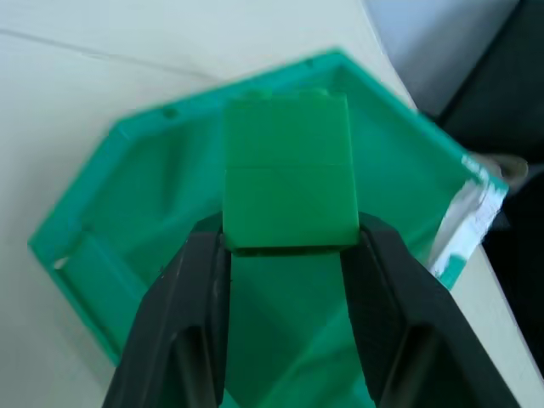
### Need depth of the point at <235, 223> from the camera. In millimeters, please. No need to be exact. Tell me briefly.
Approximately 80mm.

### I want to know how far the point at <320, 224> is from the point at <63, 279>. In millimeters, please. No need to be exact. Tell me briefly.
~97mm

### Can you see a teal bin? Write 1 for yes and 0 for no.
1

